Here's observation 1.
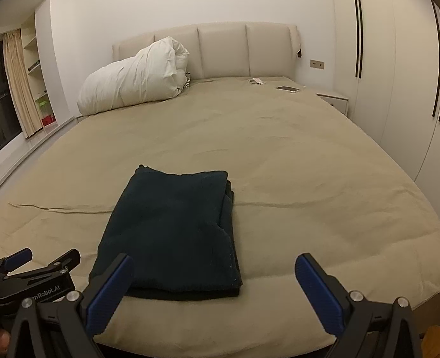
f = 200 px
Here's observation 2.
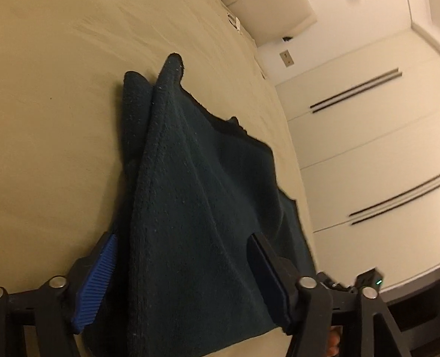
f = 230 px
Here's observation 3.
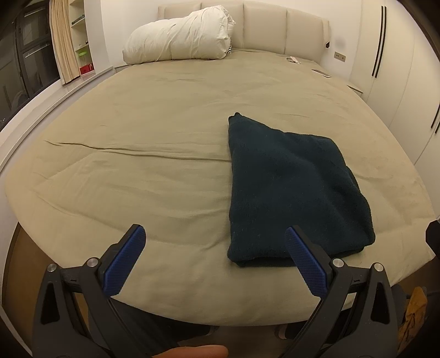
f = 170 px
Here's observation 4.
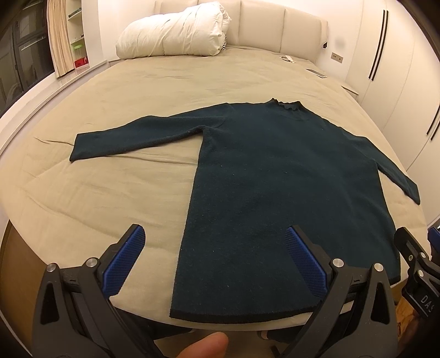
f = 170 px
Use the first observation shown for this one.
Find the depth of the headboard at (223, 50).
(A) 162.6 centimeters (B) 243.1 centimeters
(A)
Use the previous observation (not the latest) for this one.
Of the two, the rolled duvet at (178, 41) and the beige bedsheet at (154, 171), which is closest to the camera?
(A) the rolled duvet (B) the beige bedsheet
(B)
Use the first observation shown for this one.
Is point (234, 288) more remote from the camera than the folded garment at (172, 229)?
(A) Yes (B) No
(B)
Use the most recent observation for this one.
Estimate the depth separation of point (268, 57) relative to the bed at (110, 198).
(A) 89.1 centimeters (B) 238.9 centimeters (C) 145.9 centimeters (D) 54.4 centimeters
(A)
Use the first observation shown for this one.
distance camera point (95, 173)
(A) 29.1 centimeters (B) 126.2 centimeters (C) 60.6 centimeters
(C)
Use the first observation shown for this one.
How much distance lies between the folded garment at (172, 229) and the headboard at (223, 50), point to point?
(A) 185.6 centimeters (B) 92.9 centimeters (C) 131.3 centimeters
(A)
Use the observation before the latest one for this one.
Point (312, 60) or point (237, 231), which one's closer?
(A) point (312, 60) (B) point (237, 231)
(B)
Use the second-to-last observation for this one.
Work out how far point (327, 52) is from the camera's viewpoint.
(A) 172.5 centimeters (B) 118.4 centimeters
(B)
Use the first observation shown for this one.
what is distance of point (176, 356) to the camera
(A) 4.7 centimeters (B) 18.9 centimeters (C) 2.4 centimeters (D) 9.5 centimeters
(B)
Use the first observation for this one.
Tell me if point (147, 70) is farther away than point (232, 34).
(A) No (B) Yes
(A)
